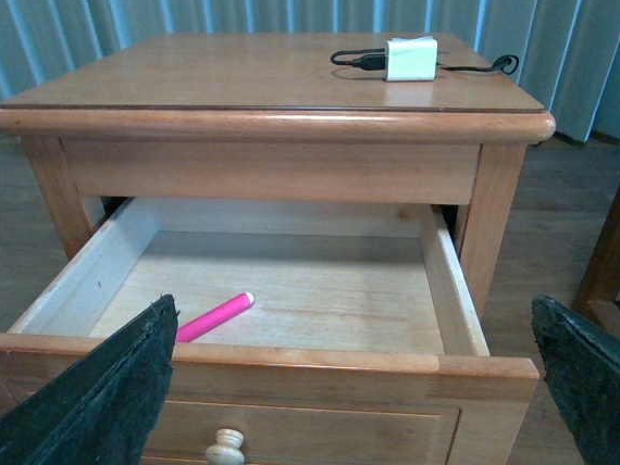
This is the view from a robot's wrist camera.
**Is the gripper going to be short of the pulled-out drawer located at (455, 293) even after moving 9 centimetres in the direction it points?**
Yes.

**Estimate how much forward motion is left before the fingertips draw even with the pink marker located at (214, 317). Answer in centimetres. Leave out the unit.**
22.7

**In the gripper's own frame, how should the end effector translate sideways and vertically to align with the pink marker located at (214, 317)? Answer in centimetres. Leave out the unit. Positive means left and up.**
[10.1, -22.5]

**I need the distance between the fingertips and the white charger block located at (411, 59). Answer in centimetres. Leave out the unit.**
35.5

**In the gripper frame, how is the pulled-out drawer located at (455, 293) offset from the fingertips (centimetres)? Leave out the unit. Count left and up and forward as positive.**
[-10.8, -16.6, 19.5]

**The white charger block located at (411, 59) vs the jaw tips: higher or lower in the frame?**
Higher.

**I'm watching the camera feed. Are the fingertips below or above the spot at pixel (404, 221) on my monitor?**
Below.

